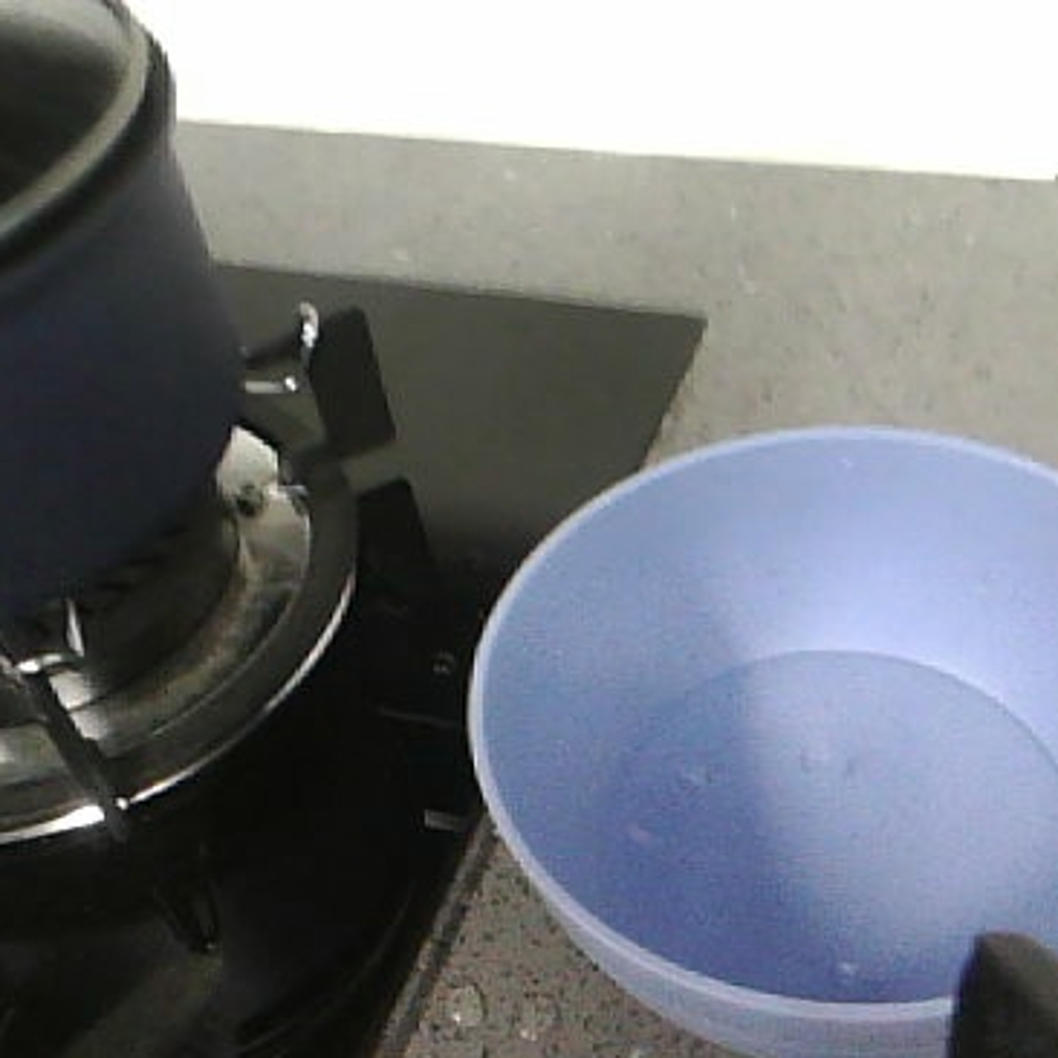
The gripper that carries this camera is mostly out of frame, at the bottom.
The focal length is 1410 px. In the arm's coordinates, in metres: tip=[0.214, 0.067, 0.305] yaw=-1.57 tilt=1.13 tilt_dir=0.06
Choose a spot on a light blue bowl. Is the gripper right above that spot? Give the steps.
Light blue bowl: pixel (839, 700)
Spot straight below the gripper: below the picture
Error right in the picture ≈ 0.041 m
Error up in the picture ≈ 0.174 m
Picture right, in the arm's axes = (cos(yaw), sin(yaw)) = (cos(-1.57), sin(-1.57)) = (0.001, -1.000)
Picture up, in the arm's axes = (-sin(yaw), cos(yaw)) = (1.000, 0.001)
Move = error right × picture right + error up × picture up = 0.041 × (0.001, -1.000) + 0.174 × (1.000, 0.001) = (0.174, -0.041) m
Goal = tip + move = (0.214, 0.067) + (0.174, -0.041) = (0.388, 0.026) m
Length of the move = √(0.174² + (-0.041)²) = 0.179 m
Lined up (within 0.02 m)? 0.179 ≥ 0.02, so no
